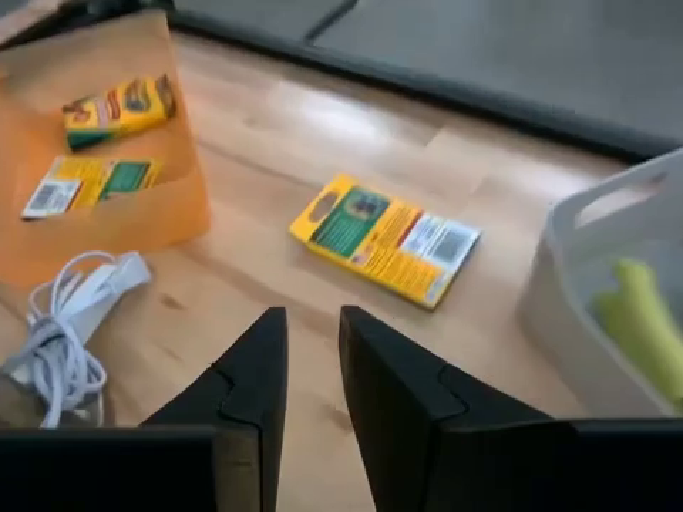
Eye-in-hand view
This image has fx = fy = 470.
* **est. length of the yellow crayon box at [403, 246]:** 11.6 cm.
* **depth to the yellow crayon box at [403, 246]:** 32.0 cm.
